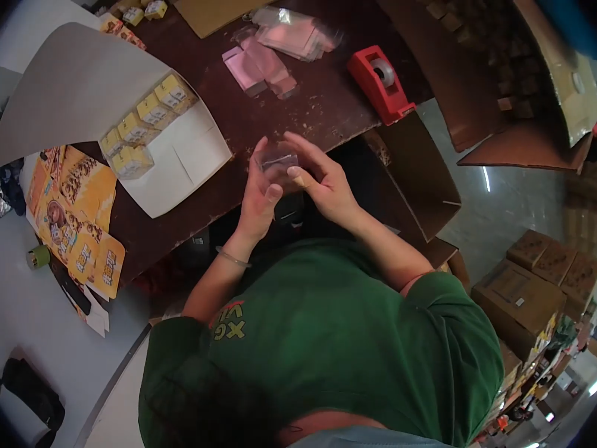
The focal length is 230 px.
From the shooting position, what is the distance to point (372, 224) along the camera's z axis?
341mm

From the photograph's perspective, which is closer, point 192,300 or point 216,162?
point 192,300

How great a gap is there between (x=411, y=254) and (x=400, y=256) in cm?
3.2

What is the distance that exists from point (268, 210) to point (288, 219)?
90 millimetres

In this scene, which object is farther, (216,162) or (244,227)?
(216,162)

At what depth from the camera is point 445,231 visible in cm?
121.7

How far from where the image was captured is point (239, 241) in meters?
0.335

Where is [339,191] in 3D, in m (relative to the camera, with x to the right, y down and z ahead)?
(0.054, -0.043, 0.303)

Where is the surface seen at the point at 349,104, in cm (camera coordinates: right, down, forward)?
(9.9, -23.1, 39.5)

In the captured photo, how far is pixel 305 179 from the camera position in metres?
0.297

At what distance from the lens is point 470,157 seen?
0.421 meters

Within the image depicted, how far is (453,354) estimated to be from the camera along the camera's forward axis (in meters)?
0.160

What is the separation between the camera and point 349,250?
438 mm

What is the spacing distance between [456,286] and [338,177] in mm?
234

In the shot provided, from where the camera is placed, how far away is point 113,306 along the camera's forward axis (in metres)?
0.667

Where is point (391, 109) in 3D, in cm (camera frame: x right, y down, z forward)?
(16.8, -20.5, 35.0)

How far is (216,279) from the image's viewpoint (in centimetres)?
34.8

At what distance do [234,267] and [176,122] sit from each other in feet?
1.010

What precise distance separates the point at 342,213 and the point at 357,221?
0.099 ft

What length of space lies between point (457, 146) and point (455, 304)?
362mm
